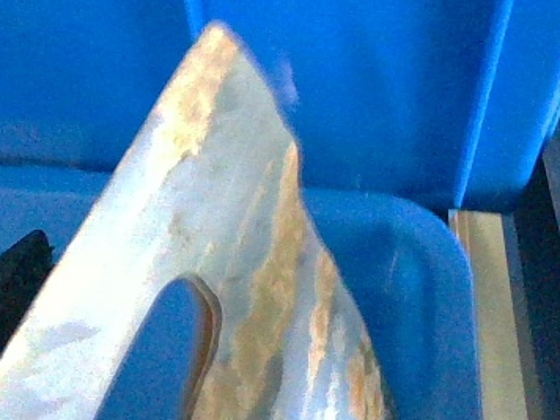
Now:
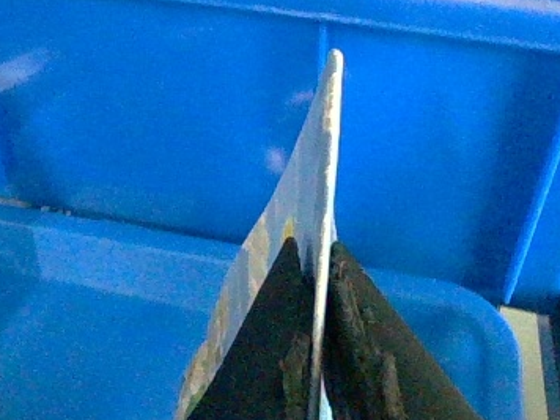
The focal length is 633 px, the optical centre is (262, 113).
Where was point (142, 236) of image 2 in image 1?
[14, 176]
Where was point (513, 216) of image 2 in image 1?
[457, 101]
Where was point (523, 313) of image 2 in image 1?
[483, 216]
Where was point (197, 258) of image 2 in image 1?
[81, 195]
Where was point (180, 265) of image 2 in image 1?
[62, 205]
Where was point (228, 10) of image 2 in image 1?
out of view
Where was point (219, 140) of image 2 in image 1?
[75, 46]
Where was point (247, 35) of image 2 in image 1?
out of view
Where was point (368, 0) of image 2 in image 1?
out of view
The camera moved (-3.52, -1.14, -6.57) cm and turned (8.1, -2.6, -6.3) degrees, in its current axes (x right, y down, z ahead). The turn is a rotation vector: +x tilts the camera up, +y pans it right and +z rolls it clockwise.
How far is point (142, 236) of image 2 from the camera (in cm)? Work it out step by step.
Match in image 1: (14, 176)
Lens distortion: small
Without the rotation = (14, 176) rotated by (-8.1, 2.6, 6.3) degrees = (31, 240)
Shift in x = 31 - 142 = -111 px
Pixels from centre = 31 - 262 = -231 px
Depth = (focal length * move right - pixels from centre * move ahead) / shift = (633 * (-3.52) - (-231) * (-6.57)) / (-111) = (-2228.16 - 1517.67) / (-111) = -3745.83 / (-111) = 33.7 cm
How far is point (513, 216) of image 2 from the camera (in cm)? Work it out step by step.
Match in image 1: (457, 101)
Lens distortion: small
Without the rotation = (457, 101) rotated by (-8.1, 2.6, 6.3) degrees = (486, 215)
Shift in x = 486 - 513 = -27 px
Pixels from centre = 486 - 262 = 224 px
Depth = (focal length * move right - pixels from centre * move ahead) / shift = (633 * (-3.52) - 224 * (-6.57)) / (-27) = (-2228.16 - (-1471.68)) / (-27) = -756.48 / (-27) = 28.0 cm
